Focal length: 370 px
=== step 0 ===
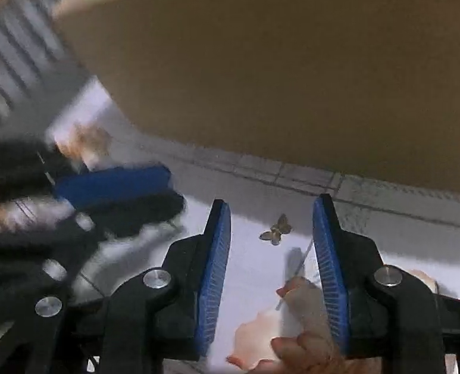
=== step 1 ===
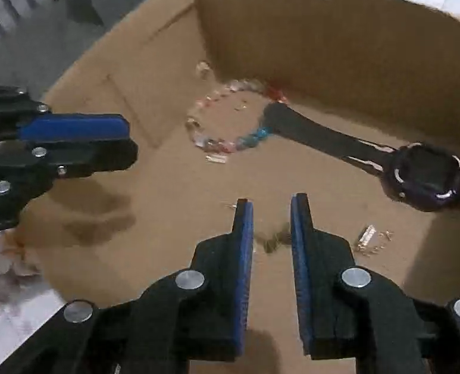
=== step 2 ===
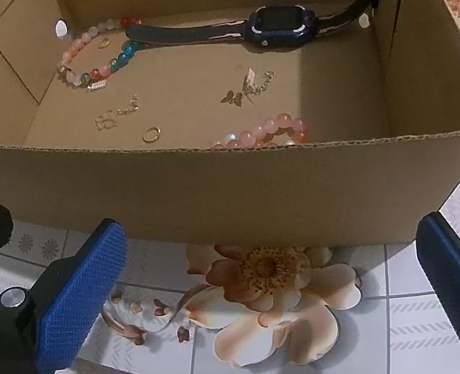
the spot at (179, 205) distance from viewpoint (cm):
15
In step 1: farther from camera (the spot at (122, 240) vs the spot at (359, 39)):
spot at (122, 240)
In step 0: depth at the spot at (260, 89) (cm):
14
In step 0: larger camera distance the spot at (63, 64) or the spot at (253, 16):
spot at (63, 64)
